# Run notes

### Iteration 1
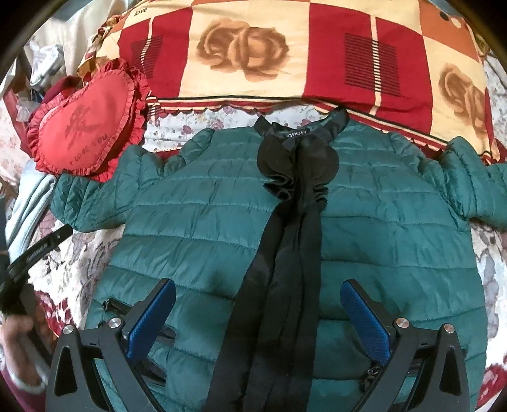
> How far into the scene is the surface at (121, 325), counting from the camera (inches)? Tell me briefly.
Roughly 2.4in.
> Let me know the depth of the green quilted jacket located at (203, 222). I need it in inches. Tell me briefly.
Roughly 7.9in from the viewpoint.
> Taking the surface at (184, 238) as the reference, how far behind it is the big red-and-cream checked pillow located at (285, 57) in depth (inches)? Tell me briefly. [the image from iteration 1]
About 3.2in.
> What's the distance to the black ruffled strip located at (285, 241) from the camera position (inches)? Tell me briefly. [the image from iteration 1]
6.5in.

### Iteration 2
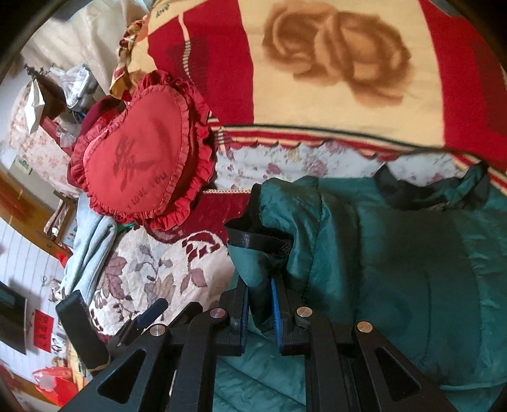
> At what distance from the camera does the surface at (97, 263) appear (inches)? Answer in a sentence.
I'd say 15.3in.
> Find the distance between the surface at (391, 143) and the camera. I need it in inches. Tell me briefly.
6.7in, roughly.
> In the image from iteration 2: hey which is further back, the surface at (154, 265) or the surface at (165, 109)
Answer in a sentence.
I think the surface at (154, 265).
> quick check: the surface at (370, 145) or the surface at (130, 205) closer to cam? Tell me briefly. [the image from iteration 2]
the surface at (370, 145)
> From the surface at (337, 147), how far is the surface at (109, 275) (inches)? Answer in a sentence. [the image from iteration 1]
I get 14.4in.
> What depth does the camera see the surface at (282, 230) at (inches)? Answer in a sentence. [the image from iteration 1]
I'd say 6.8in.
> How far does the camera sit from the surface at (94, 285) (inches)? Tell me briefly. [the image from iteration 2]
Depth: 15.1in.
